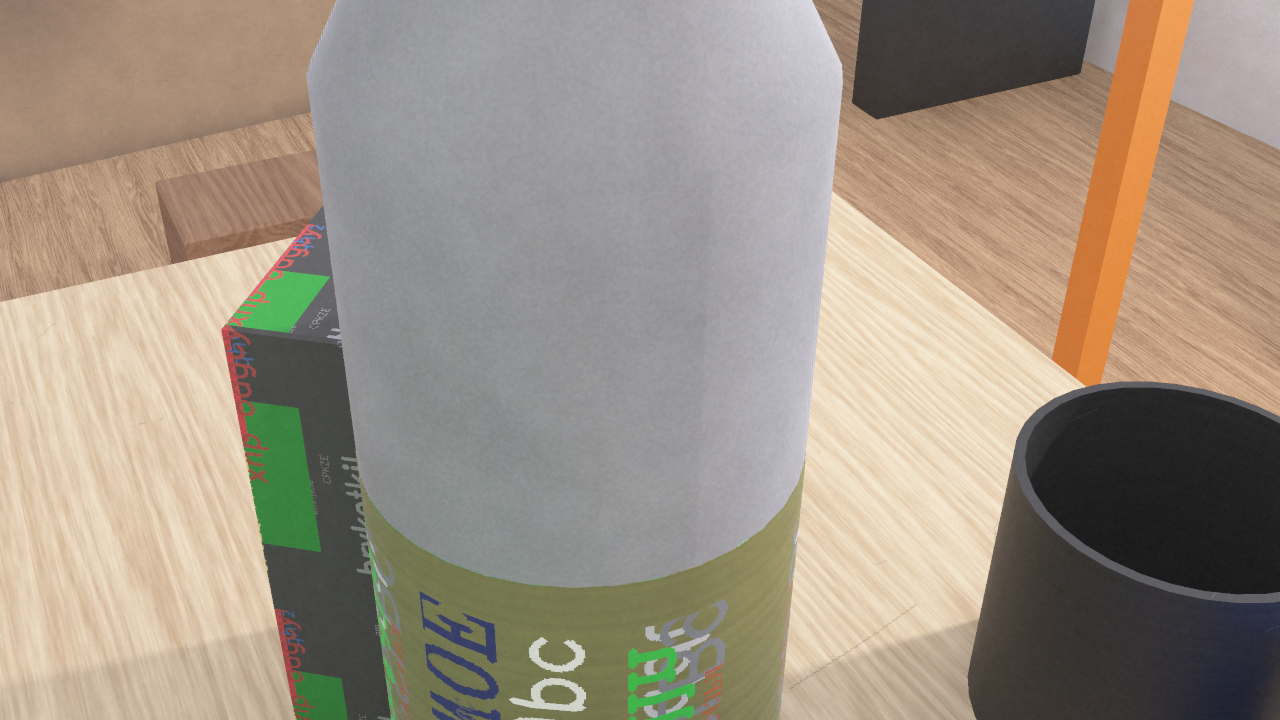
**Is the distance from the camera to the spot at [6, 320] greater than the distance to the spot at [917, 194]?**
no

**How far does the spot at [1164, 711] lie from the point of view of this shot in centimeters? Digits only.**
36

**From the camera's point of view, which is nearer: the spot at [227, 393] or the spot at [47, 268]?**
spot at [227, 393]

**Am I right that the spot at [682, 651] is closer to the camera than the spot at [1045, 276], or not?**
yes

